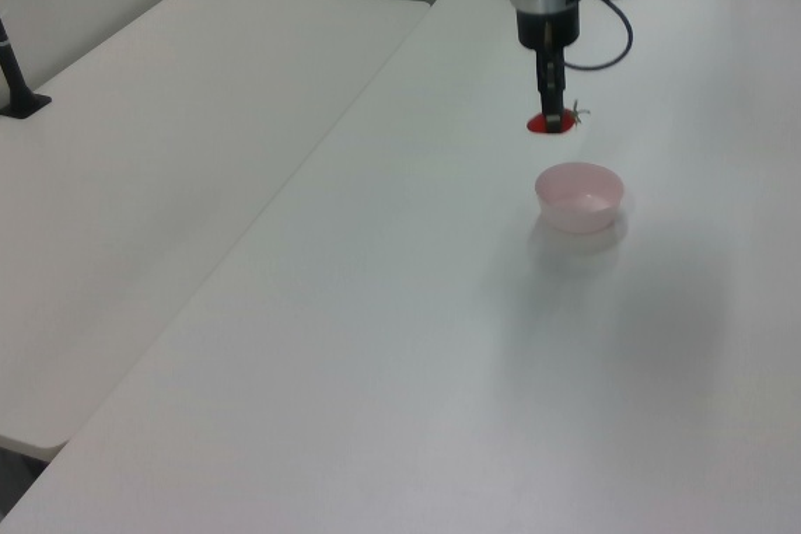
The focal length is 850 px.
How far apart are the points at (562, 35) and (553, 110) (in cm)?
9.6
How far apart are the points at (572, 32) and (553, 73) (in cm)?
5.2
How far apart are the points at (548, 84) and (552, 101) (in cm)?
2.8
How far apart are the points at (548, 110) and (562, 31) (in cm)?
10.2
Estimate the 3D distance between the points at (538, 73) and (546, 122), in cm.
7.2
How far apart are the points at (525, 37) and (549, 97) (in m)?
0.078
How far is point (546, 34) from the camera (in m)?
1.003
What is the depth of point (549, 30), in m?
0.998
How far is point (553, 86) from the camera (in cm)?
101.3
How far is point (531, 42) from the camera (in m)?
1.019
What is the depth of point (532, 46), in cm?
102.1
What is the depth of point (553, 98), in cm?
103.1
